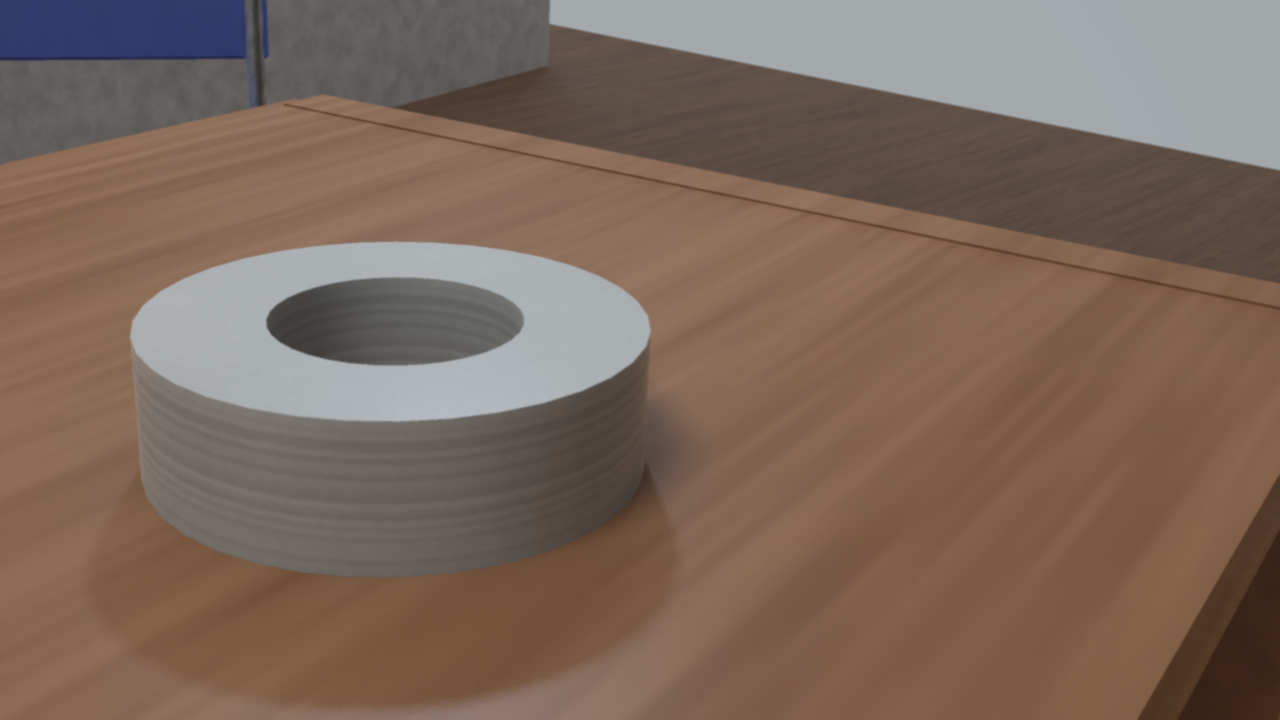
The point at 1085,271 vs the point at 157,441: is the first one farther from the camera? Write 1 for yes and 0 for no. 1
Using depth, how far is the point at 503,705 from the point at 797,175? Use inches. It's about 160.6in.
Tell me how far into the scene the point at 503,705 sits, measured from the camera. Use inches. 6.0in or so.
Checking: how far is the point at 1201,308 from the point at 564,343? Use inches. Close to 5.3in.
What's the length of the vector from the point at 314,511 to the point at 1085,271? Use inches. Close to 6.7in.
